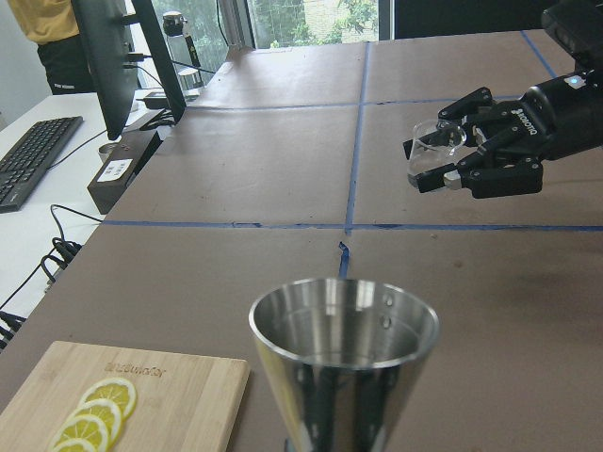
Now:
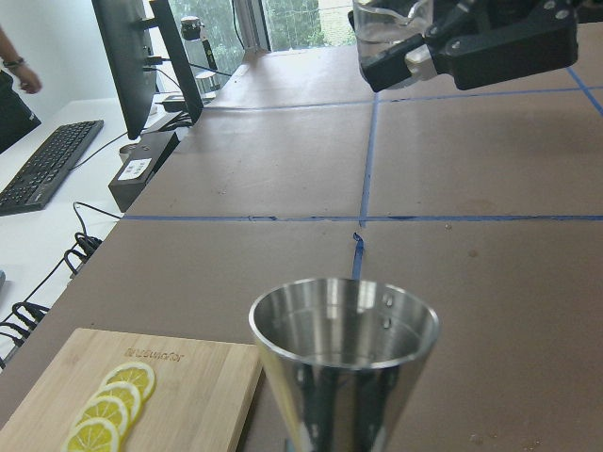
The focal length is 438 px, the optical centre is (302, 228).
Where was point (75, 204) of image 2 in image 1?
[52, 207]
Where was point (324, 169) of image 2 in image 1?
[309, 174]
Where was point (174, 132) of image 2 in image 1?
[156, 131]
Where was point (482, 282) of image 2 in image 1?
[468, 293]
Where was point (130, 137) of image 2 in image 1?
[110, 137]
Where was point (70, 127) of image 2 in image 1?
[47, 123]
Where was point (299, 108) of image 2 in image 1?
[284, 109]
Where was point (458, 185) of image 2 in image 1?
[443, 192]
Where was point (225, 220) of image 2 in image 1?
[209, 227]
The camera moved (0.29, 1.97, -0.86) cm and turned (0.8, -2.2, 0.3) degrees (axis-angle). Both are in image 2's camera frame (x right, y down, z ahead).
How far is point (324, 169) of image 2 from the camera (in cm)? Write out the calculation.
Match in image 1: (309, 174)
Lens distortion: small
Corrected for the turn = (309, 174) rotated by (-0.8, 2.2, -0.3) degrees = (326, 180)
Disparity in y = 180 - 169 = 11 px
Pixels from centre = 180 - 228 = -48 px
Depth = (focal length · move down - pixels from centre · move ahead) / disparity = (438 · 1.97 - (-48) · (-0.86)) / 11 = (862.86 - 41.28) / 11 = 821.58 / 11 = 74.7 cm
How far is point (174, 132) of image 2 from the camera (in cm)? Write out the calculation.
Match in image 1: (156, 131)
Lens distortion: small
Corrected for the turn = (156, 131) rotated by (-0.8, 2.2, -0.3) degrees = (174, 139)
Disparity in y = 139 - 132 = 7 px, too small to triangulate
Depth by eye ≈ 105.0 cm
